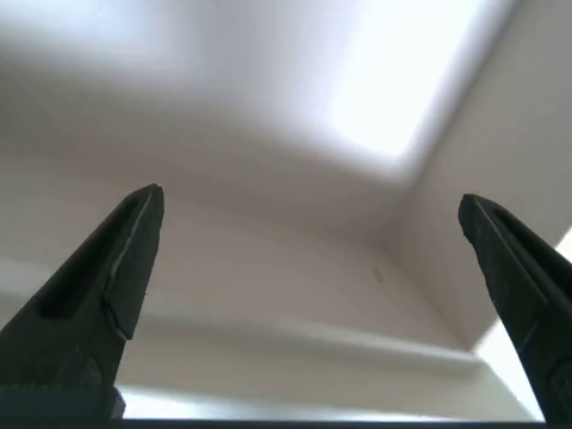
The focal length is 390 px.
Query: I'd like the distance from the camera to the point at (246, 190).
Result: Looks like 11.7 inches.
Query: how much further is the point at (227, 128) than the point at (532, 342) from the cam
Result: Looks like 7.4 inches.
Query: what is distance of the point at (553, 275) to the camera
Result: Depth: 3.5 inches.
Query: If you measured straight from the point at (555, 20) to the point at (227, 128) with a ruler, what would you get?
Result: Just about 8.3 inches.
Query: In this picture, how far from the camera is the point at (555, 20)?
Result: It's 8.7 inches away.
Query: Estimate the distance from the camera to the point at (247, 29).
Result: About 9.9 inches from the camera.
